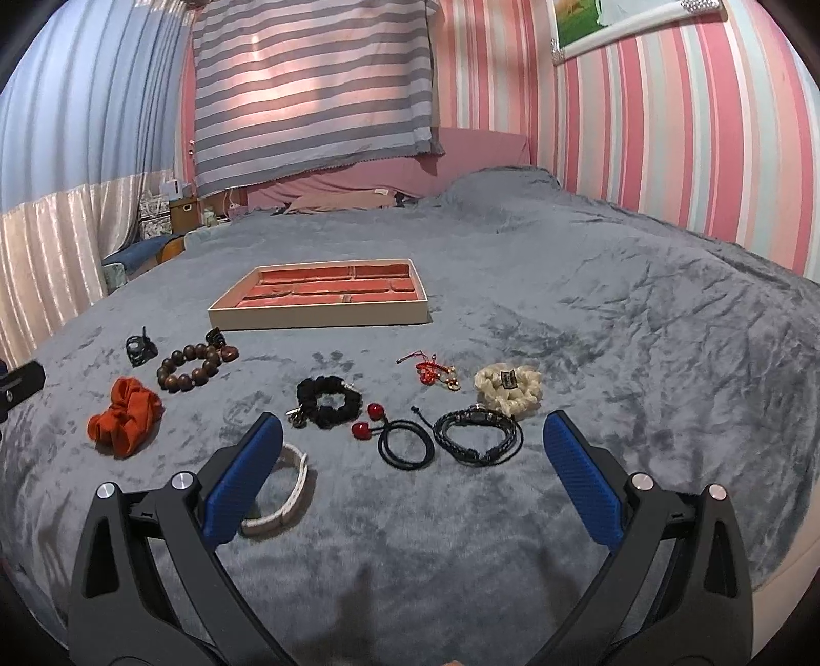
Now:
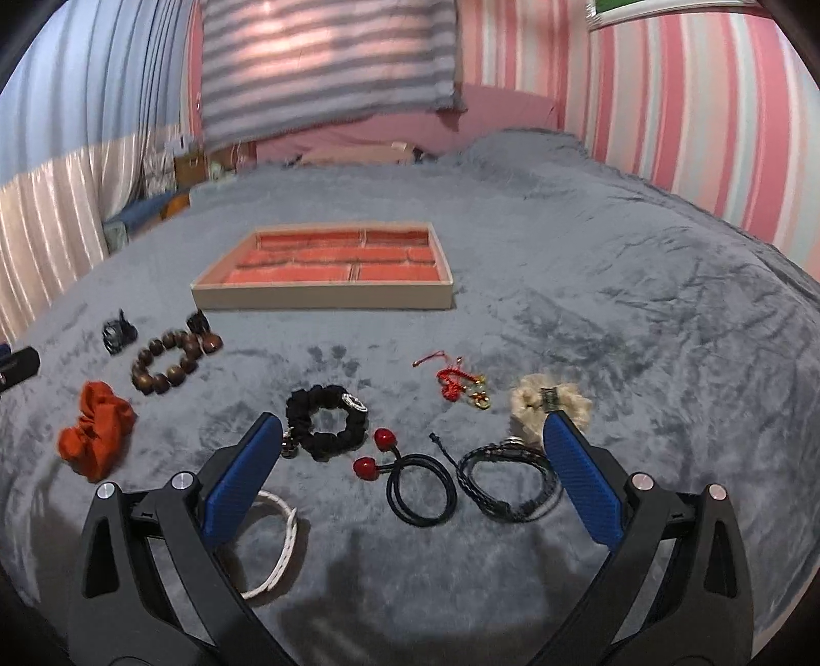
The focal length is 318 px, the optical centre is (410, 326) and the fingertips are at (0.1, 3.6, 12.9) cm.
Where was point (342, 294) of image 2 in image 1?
[337, 313]
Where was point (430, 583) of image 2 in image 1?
[415, 512]
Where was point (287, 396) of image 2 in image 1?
[296, 384]
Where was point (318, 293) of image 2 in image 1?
[317, 312]
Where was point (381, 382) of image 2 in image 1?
[372, 375]
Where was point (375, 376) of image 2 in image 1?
[367, 371]
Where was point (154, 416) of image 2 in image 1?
[180, 406]
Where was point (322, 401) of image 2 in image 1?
[325, 388]
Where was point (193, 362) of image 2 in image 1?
[214, 367]
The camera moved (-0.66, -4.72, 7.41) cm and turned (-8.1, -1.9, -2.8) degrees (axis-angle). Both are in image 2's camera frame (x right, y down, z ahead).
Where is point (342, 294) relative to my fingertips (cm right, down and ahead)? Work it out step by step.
Same point in image 1: (337, 313)
Lens distortion: small
Without the rotation = (337, 313) rotated by (8.1, 1.9, 2.8) degrees = (349, 264)
Parallax in y = 264 − 294 = -30 px
Pixels from centre = 264 − 326 = -62 px
Depth = (focal length × move down − pixels from centre × move ahead) / parallax = (318 × (-4.72) − (-62) × 7.41) / (-30) = (-1500.96 − (-459.42)) / (-30) = -1041.54 / (-30) = 34.7 cm
Right of the camera ≈ -7.6 cm
Down from the camera ≈ -3.5 cm
Offset = (right, down, depth) − fingertips = (-7.6, -3.5, 34.7) − (0.1, 3.6, 12.9) = (-7.7, -7.1, 21.8) cm
Between the fingers? no
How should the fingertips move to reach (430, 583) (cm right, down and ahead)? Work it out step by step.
Same point in image 1: (415, 512)
Lens distortion: too large to triangulate
Depth by eye ≈ 13.8 cm
Right of the camera ≈ 1.2 cm
Down from the camera ≈ 14.9 cm
Offset = (right, down, depth) − fingertips = (1.2, 14.9, 13.8) − (0.1, 3.6, 12.9) = (1.1, 11.3, 0.9) cm
Between the fingers? no
